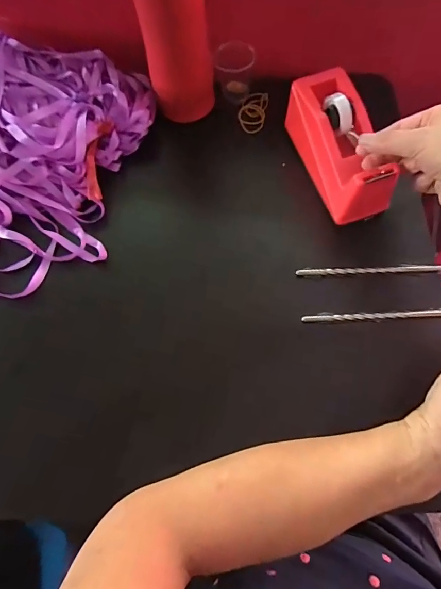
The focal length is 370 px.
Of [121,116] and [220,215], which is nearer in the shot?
[121,116]

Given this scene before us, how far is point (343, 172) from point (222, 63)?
199 mm

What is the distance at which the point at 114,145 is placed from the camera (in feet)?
1.414

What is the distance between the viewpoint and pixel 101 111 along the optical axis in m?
0.429

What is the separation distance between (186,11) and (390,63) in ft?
0.947

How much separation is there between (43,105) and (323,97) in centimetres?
31.5

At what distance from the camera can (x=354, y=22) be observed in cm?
47.0

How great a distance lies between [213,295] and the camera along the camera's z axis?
0.662 m

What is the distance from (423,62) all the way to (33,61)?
48.8cm

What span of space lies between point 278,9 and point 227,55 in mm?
117

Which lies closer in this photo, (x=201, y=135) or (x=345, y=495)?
(x=345, y=495)

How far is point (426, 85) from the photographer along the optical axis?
478 mm

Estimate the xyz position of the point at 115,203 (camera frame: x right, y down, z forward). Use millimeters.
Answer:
(-150, -129, 523)

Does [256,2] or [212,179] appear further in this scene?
[212,179]

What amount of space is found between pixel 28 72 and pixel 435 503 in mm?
625

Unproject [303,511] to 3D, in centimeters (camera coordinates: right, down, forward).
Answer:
(5.9, 15.4, 26.2)

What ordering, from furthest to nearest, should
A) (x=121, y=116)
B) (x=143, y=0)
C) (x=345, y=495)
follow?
(x=121, y=116) → (x=143, y=0) → (x=345, y=495)

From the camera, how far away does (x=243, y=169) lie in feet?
1.883

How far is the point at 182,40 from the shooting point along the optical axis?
1.196 feet

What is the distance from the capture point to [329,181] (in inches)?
15.14

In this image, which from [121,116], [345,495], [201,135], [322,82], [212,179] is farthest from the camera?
[212,179]

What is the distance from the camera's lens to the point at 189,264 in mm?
642

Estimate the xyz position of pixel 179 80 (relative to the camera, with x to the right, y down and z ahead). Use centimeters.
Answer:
(-4.5, -23.4, 40.3)
